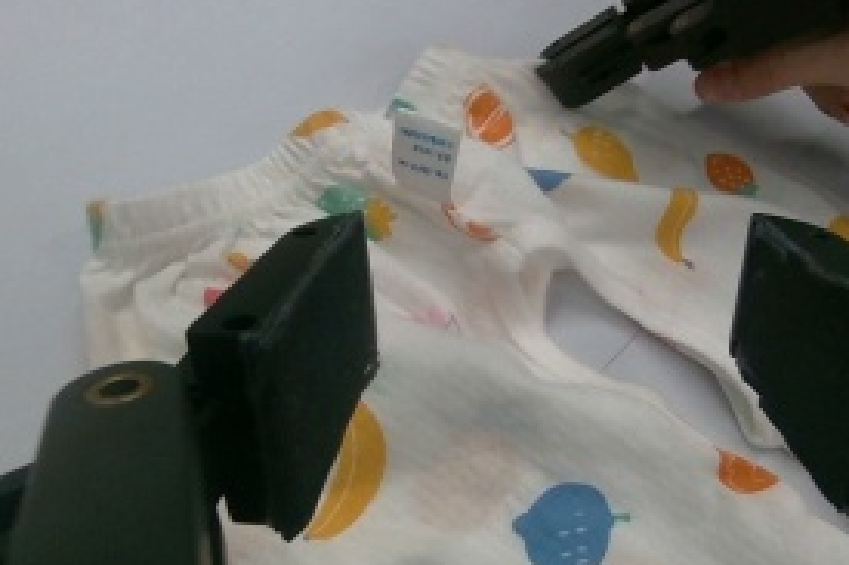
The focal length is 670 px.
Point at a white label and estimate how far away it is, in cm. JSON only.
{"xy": [427, 140], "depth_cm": 22.6}
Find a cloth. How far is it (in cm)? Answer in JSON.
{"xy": [547, 551], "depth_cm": 19.1}
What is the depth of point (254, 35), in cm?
28.4
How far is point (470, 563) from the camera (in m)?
0.185
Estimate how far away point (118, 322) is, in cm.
20.2
